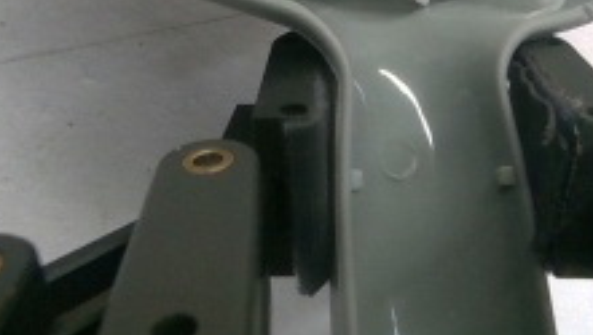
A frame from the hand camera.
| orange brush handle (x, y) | No orange brush handle visible. |
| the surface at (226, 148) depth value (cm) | 7.7 |
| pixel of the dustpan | (427, 250) |
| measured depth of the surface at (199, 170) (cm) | 7.4 |
